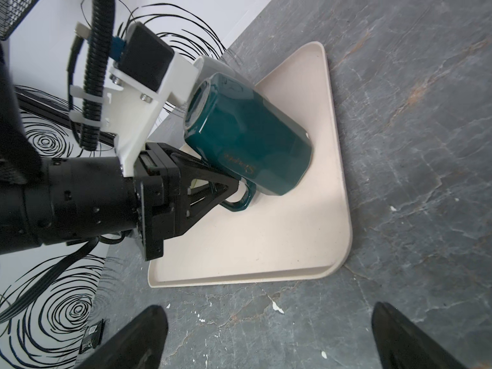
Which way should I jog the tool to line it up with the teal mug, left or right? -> left
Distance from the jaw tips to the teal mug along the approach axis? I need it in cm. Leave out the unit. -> 12.2
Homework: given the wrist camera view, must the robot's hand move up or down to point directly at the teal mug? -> up
